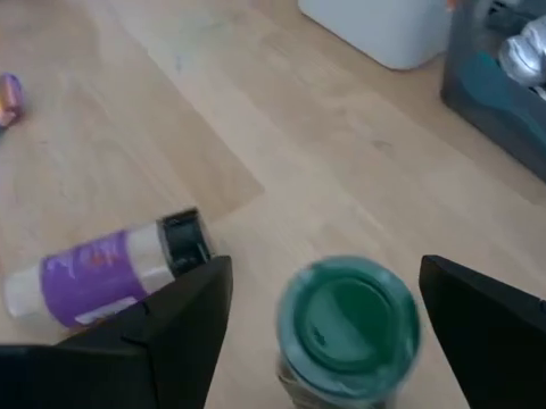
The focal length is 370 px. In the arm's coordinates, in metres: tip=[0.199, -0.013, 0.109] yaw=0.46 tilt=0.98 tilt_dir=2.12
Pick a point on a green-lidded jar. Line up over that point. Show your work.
Green-lidded jar: at (349, 339)
Going straight down, the gripper lands at: (326, 279)
Error right in the picture ≈ 0.005 m
Error up in the picture ≈ -0.018 m
Picture right, in the arm's axes = (cos(yaw), sin(yaw)) = (cos(0.46), sin(0.46)) = (0.896, 0.444)
Picture up, in the arm's axes = (-sin(yaw), cos(yaw)) = (-0.444, 0.896)
Move = error right * picture right + error up * picture up = 0.005 * (0.896, 0.444) + (-0.018) * (-0.444, 0.896) = (0.012, -0.014) m
Target = tip + move = (0.199, -0.013) + (0.012, -0.014) = (0.211, -0.027) m
Distance to move = sqrt(0.012^2 + (-0.014)^2) = 0.018 m
Lined up to begin with (within 0.02 m)? 0.018 < 0.02, so yes
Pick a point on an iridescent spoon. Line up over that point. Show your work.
Iridescent spoon: at (6, 101)
Going straight down, the gripper lands at: (326, 279)
Error right in the picture ≈ -0.296 m
Error up in the picture ≈ 0.235 m
Picture right, in the arm's axes = (cos(yaw), sin(yaw)) = (cos(0.46), sin(0.46)) = (0.896, 0.444)
Picture up, in the arm's axes = (-sin(yaw), cos(yaw)) = (-0.444, 0.896)
Move = error right * picture right + error up * picture up = -0.296 * (0.896, 0.444) + 0.235 * (-0.444, 0.896) = (-0.370, 0.079) m
Target = tip + move = (0.199, -0.013) + (-0.370, 0.079) = (-0.171, 0.066) m
Distance to move = sqrt((-0.370)^2 + 0.079^2) = 0.378 m
Lined up to begin with (within 0.02 m)? 0.378 >= 0.02, so no
